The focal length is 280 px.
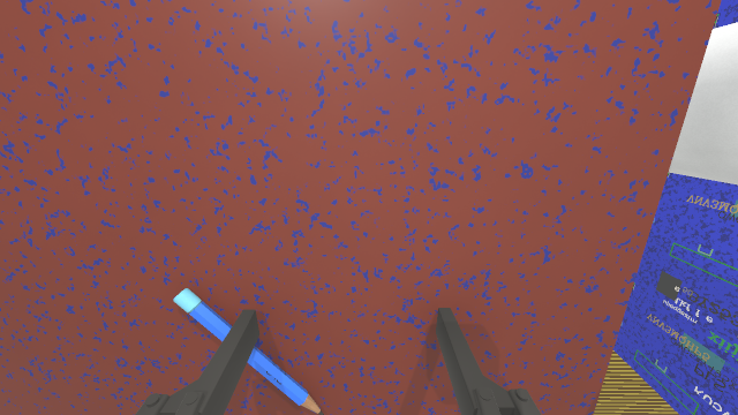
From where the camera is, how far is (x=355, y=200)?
14.5 cm

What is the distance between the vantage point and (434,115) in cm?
13.2

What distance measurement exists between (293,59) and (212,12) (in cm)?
3.9

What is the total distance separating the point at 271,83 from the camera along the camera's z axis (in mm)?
130

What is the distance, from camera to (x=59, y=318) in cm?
17.4

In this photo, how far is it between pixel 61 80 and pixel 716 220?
638 millimetres

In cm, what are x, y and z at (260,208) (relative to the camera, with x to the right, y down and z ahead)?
(-5.8, 0.0, 14.8)

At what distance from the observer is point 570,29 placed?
12.0cm

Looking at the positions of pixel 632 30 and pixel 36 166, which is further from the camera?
pixel 36 166

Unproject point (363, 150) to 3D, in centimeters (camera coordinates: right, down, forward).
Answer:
(-0.3, -2.8, 13.8)

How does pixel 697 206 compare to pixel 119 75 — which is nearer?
pixel 119 75

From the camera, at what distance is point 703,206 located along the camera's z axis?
372 millimetres

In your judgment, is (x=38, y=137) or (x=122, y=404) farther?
(x=122, y=404)

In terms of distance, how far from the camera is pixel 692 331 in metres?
0.39

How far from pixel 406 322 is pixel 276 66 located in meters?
0.15

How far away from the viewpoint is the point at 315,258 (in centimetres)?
15.6

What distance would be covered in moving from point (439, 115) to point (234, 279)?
143 millimetres
